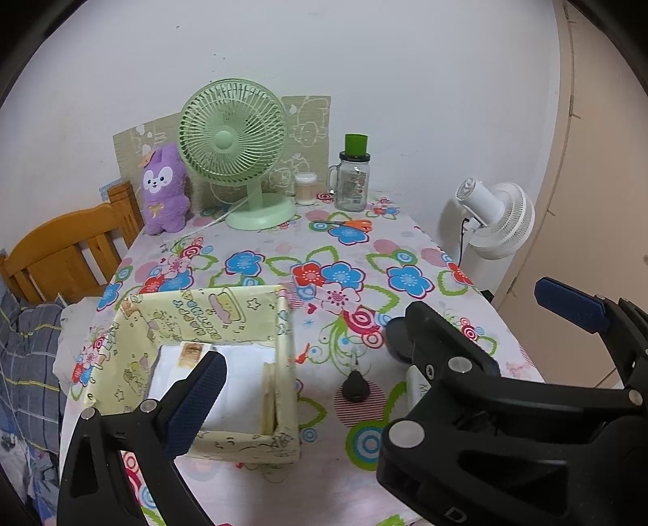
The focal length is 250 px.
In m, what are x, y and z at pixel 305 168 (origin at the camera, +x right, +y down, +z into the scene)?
(-0.058, -0.312, 0.623)

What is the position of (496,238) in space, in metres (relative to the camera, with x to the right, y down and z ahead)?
(0.524, -0.138, 0.629)

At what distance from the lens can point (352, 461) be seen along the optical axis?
19.7cm

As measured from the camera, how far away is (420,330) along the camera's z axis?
89 mm

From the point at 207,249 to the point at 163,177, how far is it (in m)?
0.229

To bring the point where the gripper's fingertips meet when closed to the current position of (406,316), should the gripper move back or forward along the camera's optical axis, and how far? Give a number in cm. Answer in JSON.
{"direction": "back", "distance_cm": 2.8}

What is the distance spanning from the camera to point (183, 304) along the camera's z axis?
233mm

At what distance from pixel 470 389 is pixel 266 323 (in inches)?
9.28

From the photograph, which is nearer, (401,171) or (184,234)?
(184,234)

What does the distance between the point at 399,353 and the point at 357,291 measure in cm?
12.7

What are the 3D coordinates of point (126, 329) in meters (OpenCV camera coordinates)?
(-0.222, 0.051, 0.207)

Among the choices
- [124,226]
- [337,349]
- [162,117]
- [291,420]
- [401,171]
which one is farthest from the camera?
[401,171]

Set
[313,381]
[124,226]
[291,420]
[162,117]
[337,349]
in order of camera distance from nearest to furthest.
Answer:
[291,420]
[313,381]
[337,349]
[162,117]
[124,226]

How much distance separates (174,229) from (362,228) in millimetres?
446

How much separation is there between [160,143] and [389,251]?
61.9 centimetres

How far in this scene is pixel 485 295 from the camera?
51.06 inches

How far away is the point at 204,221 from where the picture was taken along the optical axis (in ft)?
1.813

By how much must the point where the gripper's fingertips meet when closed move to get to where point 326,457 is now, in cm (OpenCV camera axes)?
(0.0, 13.5, 7.0)

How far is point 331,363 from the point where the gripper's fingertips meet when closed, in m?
0.166

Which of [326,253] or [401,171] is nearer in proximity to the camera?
[326,253]

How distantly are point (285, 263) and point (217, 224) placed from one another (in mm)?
243

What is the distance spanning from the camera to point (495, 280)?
1226 mm

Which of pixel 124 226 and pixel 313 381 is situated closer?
pixel 313 381

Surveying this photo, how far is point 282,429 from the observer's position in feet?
0.456

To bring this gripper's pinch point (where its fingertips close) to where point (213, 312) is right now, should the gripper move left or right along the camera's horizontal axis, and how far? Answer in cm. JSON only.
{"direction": "left", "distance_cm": 12.1}

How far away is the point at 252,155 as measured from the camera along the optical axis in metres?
0.378

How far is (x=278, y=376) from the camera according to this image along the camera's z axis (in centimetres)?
17.1
